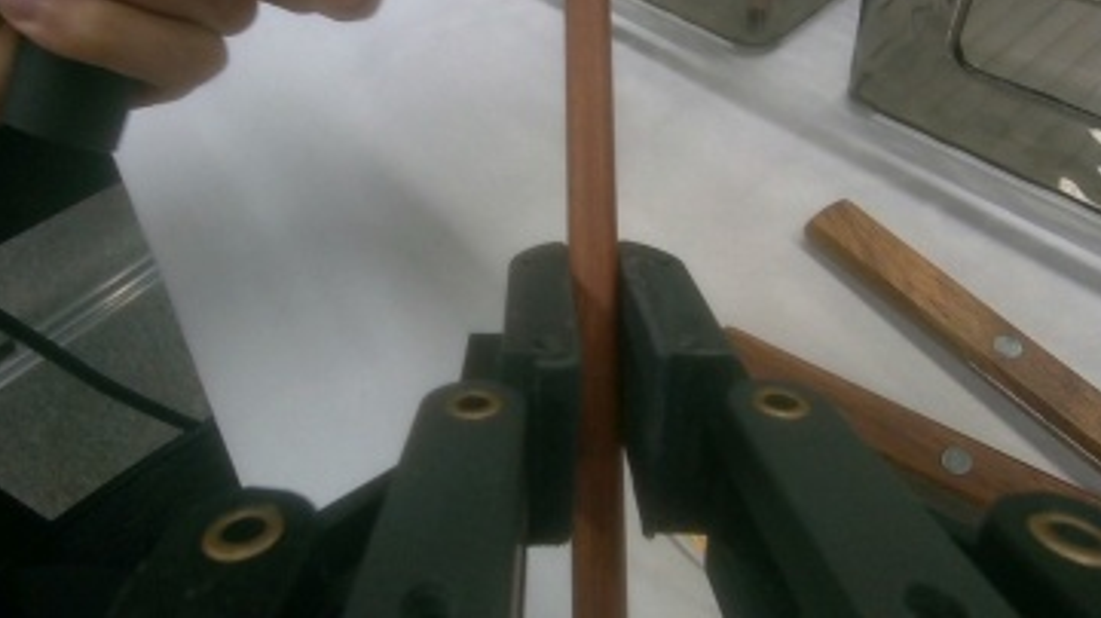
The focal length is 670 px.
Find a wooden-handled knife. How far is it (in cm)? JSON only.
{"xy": [1065, 402], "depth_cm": 15.1}
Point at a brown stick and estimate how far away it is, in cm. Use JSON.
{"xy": [591, 151], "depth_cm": 8.7}
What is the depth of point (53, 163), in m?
1.22
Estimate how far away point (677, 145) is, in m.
0.24
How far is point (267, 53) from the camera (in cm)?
34.6
